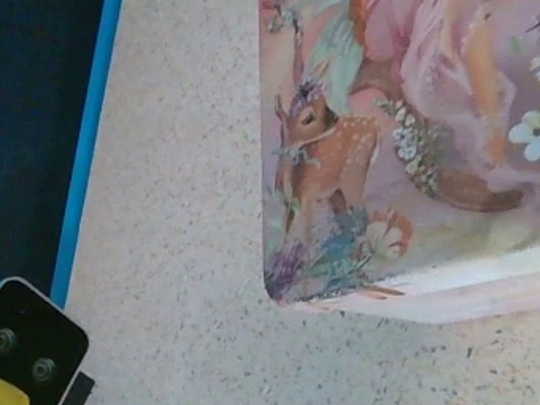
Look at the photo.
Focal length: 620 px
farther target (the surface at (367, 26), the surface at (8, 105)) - the surface at (8, 105)
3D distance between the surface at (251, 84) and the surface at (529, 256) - 29.0 centimeters
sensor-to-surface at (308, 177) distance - 22.8 centimeters
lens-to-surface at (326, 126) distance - 22.7 centimeters
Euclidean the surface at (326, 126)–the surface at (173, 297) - 26.1 centimeters
